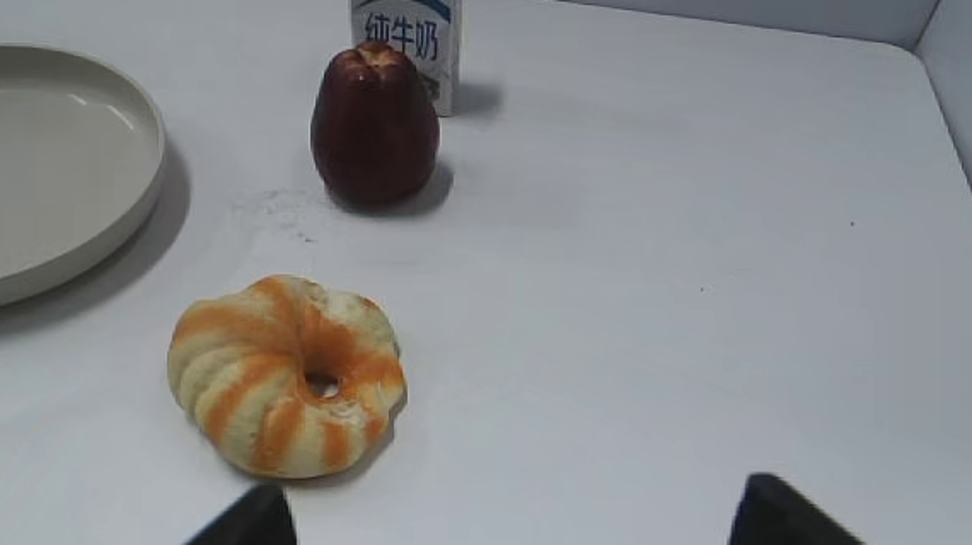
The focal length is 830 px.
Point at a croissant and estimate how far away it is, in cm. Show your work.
Pixel: (287, 373)
Edge pixels: (186, 415), (398, 344)
Apparent span = sqrt((398 - 186)**2 + (415 - 344)**2) = 224 px
Physical span ~ 10.3 cm
Distance = focal length * physical span / apparent span = 830 * 10.3 / 224 = 38.2 cm
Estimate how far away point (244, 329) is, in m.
0.37
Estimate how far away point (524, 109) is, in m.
0.60
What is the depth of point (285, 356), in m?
0.38
